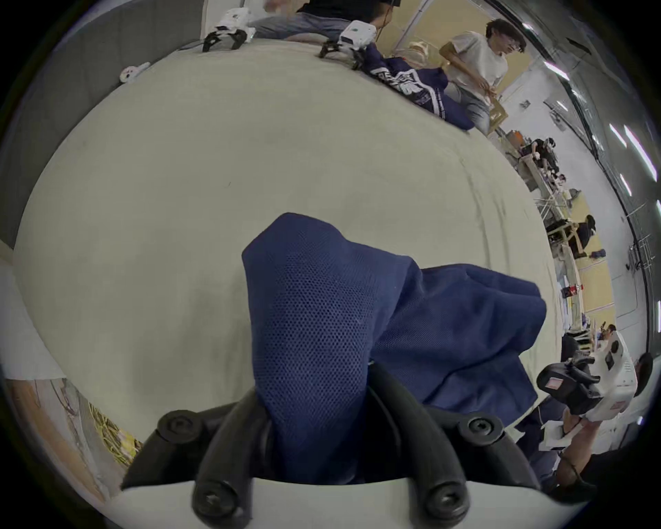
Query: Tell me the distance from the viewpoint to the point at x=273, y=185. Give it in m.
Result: 0.195
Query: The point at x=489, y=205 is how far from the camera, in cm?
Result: 33.8
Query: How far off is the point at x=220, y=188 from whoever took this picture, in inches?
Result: 7.0
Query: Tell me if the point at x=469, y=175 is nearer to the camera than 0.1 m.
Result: No
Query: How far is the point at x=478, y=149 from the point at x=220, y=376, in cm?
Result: 84.5
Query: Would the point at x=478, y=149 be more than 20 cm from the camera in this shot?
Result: Yes
